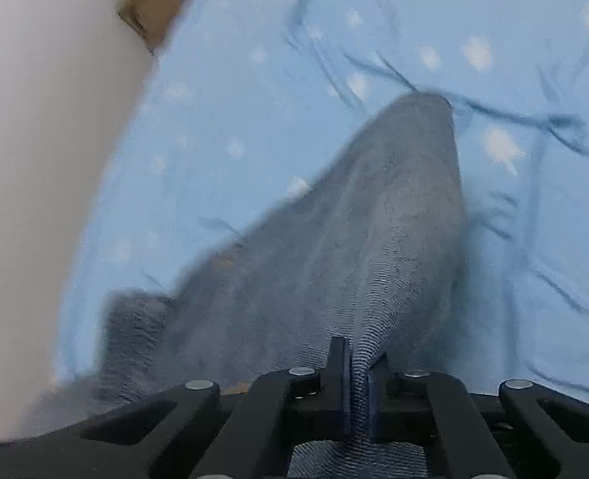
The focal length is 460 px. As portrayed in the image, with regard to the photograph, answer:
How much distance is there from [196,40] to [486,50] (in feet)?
1.85

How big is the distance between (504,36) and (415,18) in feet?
0.37

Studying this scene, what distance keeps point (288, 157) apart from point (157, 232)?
18.6 cm

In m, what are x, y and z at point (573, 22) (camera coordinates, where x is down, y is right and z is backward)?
(-0.182, 0.225, -0.307)

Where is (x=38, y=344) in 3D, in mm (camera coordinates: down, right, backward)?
(234, -588, -934)

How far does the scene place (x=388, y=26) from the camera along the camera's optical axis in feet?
1.46

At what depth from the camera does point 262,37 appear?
1.996 ft

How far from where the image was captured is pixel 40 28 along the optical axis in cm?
108.3

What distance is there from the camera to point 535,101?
0.30 m

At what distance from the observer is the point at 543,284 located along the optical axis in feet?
0.79

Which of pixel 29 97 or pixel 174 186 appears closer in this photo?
pixel 174 186

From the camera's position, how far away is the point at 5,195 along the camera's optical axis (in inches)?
37.14

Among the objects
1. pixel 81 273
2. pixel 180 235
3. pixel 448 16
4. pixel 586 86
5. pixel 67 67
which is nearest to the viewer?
pixel 586 86

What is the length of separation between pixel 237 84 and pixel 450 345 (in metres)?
0.44

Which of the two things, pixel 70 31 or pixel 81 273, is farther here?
pixel 70 31

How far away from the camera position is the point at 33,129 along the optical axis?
3.399 ft

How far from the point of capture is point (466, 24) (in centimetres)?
37.9

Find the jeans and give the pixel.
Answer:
(359, 228)
